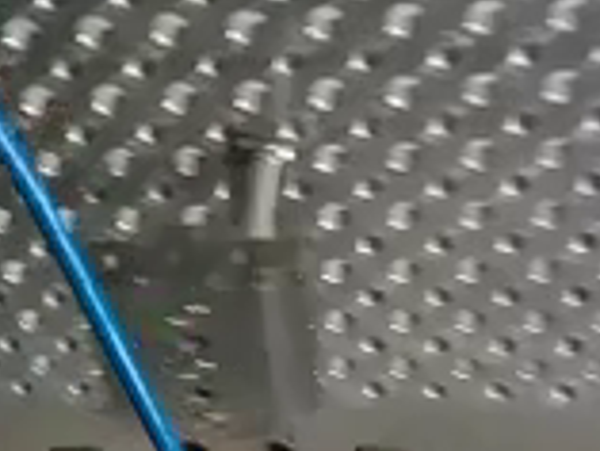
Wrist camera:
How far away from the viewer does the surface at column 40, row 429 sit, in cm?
About 39.5 cm
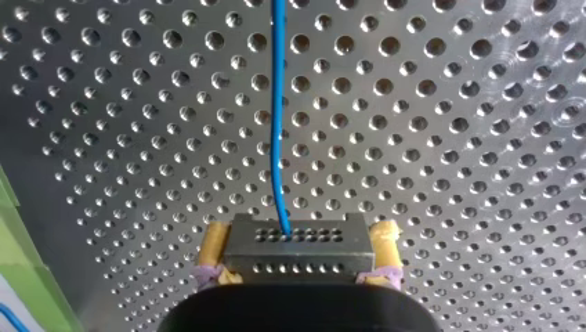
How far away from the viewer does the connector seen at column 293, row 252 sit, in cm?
About 12.1 cm
